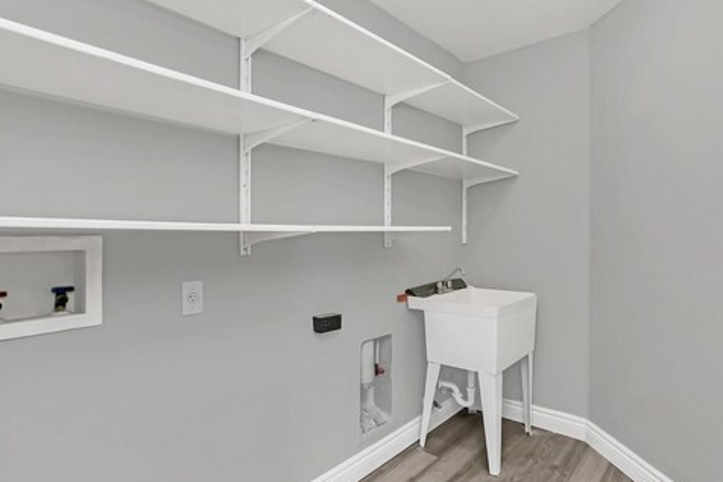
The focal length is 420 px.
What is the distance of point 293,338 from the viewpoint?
1730 mm

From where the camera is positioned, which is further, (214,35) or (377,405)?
(377,405)

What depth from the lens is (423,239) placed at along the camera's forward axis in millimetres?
2388

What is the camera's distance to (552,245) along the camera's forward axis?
2.35 m

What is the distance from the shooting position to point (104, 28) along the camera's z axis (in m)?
1.24

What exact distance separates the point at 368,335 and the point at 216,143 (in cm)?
112

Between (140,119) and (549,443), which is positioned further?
(549,443)

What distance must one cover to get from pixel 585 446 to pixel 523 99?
2.03 metres

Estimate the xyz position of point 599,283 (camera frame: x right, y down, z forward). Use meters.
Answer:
(1.30, 0.23, 2.13)

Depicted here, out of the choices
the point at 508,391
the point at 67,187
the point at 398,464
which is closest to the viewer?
the point at 67,187

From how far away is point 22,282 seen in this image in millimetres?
1134

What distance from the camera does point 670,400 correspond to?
1.66 metres

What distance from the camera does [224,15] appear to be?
1.39m

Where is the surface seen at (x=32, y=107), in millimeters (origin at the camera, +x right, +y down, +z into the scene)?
(-808, -332, 1133)

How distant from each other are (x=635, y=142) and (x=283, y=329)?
5.99ft

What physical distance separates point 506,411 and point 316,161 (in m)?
1.96

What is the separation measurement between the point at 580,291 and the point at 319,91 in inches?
69.0

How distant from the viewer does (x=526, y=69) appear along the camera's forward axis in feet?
7.99

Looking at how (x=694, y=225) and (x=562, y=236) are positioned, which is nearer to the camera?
(x=694, y=225)

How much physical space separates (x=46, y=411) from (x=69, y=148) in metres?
0.68

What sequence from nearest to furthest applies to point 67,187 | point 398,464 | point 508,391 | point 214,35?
point 67,187
point 214,35
point 398,464
point 508,391

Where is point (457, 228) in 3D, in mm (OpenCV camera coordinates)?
(649, -80, 2691)

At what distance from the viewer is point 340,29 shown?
4.75 feet
